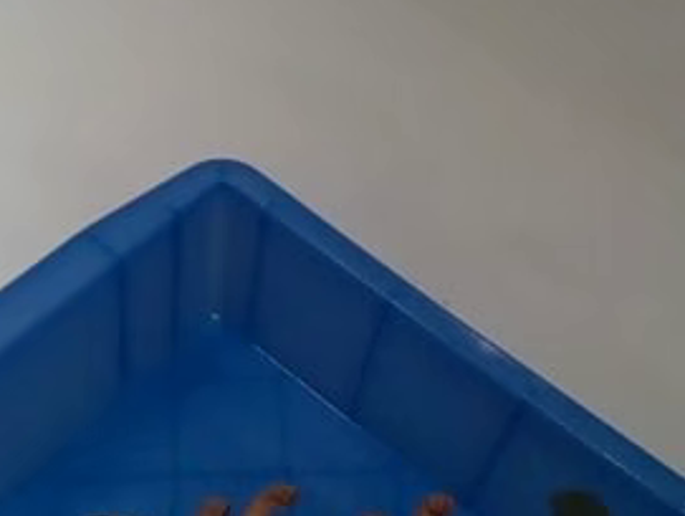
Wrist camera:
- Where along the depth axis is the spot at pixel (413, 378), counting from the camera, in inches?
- 11.5 in
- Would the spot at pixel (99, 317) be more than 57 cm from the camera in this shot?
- no
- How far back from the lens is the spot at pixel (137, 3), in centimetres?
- 45.0 cm
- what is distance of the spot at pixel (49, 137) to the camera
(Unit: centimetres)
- 39.1 cm
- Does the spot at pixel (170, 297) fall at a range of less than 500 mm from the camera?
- yes
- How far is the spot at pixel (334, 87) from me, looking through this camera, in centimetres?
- 43.6 cm
